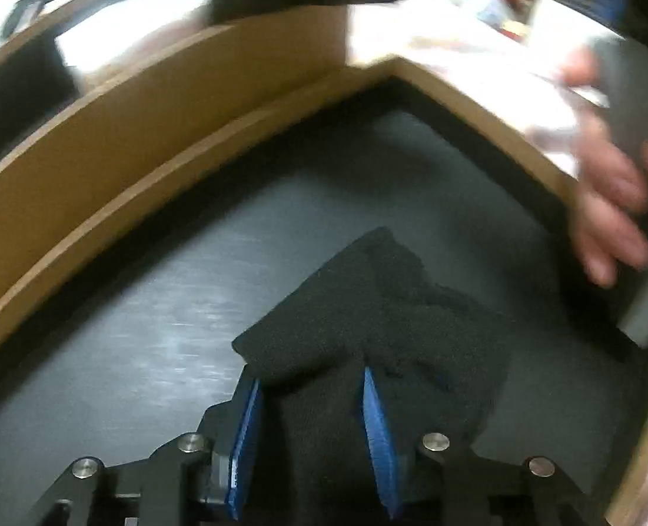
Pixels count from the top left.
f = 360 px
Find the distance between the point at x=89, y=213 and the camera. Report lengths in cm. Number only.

12.0

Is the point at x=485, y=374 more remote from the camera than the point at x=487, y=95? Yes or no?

No.

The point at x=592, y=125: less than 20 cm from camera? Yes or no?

Yes.

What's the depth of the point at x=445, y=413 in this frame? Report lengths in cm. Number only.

11.8

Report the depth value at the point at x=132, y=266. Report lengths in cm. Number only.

14.3

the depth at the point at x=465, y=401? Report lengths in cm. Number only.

12.0

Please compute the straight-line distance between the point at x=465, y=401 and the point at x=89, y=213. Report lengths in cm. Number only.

16.1

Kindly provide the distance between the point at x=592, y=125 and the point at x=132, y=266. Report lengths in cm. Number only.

19.3

